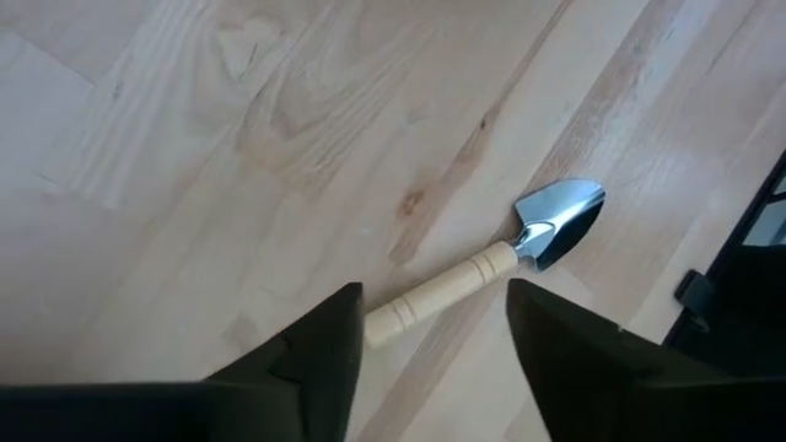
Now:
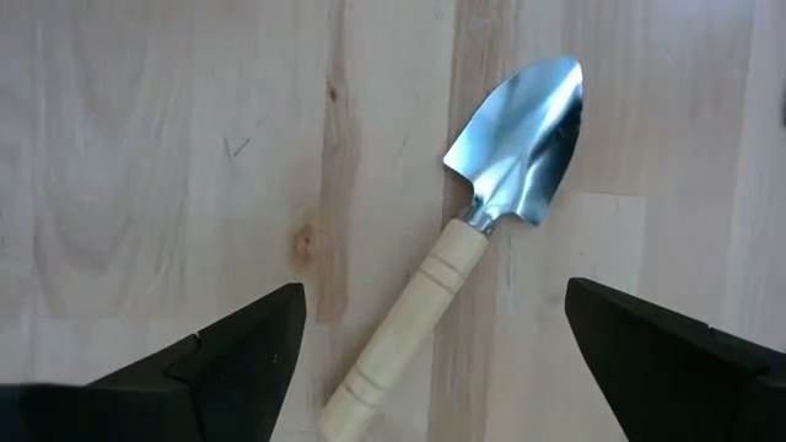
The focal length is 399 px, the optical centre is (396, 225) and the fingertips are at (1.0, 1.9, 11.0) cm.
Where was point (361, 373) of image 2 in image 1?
[408, 304]
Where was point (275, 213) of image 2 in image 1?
[408, 171]
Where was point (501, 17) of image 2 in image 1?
[586, 143]
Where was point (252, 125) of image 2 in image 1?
[431, 110]
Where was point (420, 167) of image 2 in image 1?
[500, 199]
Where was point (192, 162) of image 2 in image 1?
[385, 108]
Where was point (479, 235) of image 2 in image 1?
[516, 258]
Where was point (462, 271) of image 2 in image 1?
[496, 274]
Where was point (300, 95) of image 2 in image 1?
[466, 112]
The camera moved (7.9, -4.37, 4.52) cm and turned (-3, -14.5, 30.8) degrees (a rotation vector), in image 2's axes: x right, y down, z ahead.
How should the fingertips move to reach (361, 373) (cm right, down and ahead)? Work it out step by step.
Same point in image 1: (408, 304)
Lens distortion: small
Without the rotation = (408, 304) rotated by (3, 14.5, -30.8) degrees = (542, 242)
Shift in x = 542 - 361 = 181 px
Pixels from centre = 542 - 396 = 146 px
Depth = (focal length * move right - pixels from centre * move ahead) / shift = (399 * 7.9 - 146 * 4.52) / 181 = (3152.1 - 659.92) / 181 = 2492.18 / 181 = 13.8 cm
Right of the camera = (x - centre x) * depth / focal length = (361 - 396) * 13.8 / 399 = -1.2 cm
Down from the camera = (y - centre y) * depth / focal length = (373 - 225) * 13.8 / 399 = 5.1 cm
From the fingertips = (right, down, depth) - fingertips = (-1.2, 5.1, 13.8) - (1.0, 1.9, 11.0) = (-2.2, 3.2, 2.8) cm
Would closing now pinch that exact spot? no
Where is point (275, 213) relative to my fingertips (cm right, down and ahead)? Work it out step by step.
Same point in image 1: (408, 171)
Lens distortion: small
Without the rotation = (408, 171) rotated by (3, 14.5, -30.8) degrees = (471, 123)
Shift in x = 471 - 275 = 196 px
Pixels from centre = 471 - 396 = 75 px
Depth = (focal length * move right - pixels from centre * move ahead) / shift = (399 * 7.9 - 75 * 4.52) / 196 = (3152.1 - 339) / 196 = 2813.1 / 196 = 14.4 cm
Right of the camera = (x - centre x) * depth / focal length = (275 - 396) * 14.4 / 399 = -4.4 cm
Down from the camera = (y - centre y) * depth / focal length = (213 - 225) * 14.4 / 399 = -0.4 cm
From the fingertips = (right, down, depth) - fingertips = (-4.4, -0.4, 14.4) - (1.0, 1.9, 11.0) = (-5.4, -2.3, 3.4) cm
Would closing now pinch that exact spot? no
